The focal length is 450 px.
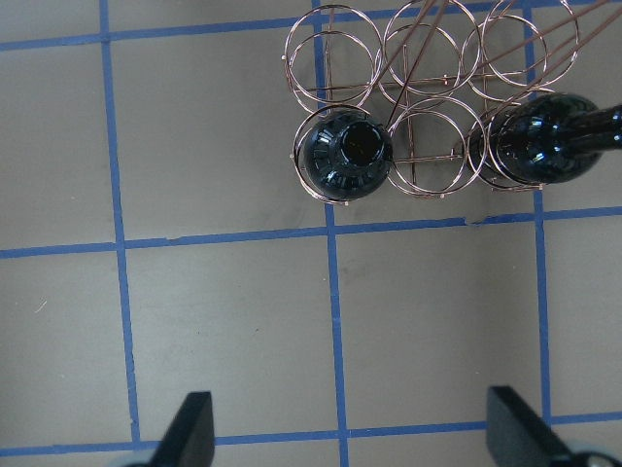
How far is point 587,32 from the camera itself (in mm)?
508

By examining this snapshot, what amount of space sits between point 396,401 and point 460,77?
1.237 feet

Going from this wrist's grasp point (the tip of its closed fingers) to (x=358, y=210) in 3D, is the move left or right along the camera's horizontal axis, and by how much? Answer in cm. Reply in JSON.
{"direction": "right", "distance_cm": 3.7}

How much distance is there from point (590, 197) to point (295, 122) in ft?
1.143

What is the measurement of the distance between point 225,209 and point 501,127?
11.91 inches

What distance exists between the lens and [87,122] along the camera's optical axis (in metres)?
0.518

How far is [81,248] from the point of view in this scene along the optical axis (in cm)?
52.5

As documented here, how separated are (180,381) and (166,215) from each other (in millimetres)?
197

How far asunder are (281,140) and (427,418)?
1.203 ft

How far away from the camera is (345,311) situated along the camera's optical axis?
523 millimetres

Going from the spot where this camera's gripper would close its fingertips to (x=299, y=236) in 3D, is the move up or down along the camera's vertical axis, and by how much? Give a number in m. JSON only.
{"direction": "up", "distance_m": 0.053}

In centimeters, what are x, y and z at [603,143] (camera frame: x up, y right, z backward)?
(5.5, 18.1, -28.3)

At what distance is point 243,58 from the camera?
0.513 metres

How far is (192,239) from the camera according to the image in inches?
20.57

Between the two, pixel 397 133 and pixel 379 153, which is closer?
pixel 379 153

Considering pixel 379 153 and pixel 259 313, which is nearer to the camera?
pixel 379 153

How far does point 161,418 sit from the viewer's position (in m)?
0.532

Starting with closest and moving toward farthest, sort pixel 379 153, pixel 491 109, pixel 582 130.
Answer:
pixel 379 153
pixel 582 130
pixel 491 109

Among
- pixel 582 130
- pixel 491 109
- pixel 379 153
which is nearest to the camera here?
pixel 379 153

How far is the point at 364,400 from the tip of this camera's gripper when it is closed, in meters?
0.396

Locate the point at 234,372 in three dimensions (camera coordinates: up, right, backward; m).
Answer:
(-0.166, -0.097, -0.528)

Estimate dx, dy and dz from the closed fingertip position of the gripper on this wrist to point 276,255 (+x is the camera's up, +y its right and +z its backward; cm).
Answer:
(3.1, -5.8, -36.2)

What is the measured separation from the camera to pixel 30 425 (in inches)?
21.07

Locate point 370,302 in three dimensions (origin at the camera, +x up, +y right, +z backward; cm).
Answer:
(-8.3, 6.3, -52.2)

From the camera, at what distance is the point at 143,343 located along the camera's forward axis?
52.9 centimetres

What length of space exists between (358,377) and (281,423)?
0.348 ft
